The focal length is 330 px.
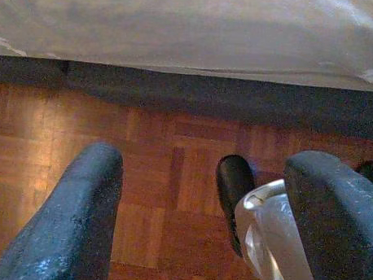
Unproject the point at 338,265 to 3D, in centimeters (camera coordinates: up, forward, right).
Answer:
(-2.8, 7.3, 3.4)

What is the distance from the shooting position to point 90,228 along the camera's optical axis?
6.5cm

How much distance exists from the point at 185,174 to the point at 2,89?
424 millimetres

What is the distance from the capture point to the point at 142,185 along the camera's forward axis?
0.680m

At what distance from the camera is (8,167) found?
2.256 feet

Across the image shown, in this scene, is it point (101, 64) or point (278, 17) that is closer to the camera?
point (278, 17)

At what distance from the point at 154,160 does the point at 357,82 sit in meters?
0.430

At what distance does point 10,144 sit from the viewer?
687 mm

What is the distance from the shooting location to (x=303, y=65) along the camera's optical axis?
0.310 meters

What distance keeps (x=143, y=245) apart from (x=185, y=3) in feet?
1.795

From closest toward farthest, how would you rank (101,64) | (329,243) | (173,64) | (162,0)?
(329,243), (162,0), (173,64), (101,64)

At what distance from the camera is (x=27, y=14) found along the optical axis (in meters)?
0.270

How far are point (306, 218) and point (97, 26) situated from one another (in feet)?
0.827

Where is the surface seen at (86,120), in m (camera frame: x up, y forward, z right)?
(0.040, 0.683, -0.210)

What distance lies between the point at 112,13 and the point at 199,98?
0.179m

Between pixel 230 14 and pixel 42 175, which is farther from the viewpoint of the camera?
pixel 42 175

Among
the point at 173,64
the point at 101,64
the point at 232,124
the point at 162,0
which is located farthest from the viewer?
the point at 232,124

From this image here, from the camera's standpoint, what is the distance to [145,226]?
681 millimetres

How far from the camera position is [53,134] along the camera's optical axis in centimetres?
68.6

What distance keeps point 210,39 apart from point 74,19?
0.116 metres

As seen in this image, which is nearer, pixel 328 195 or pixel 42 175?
pixel 328 195

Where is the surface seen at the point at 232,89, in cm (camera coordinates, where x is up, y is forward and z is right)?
(6.2, 40.2, 5.5)

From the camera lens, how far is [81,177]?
0.248ft
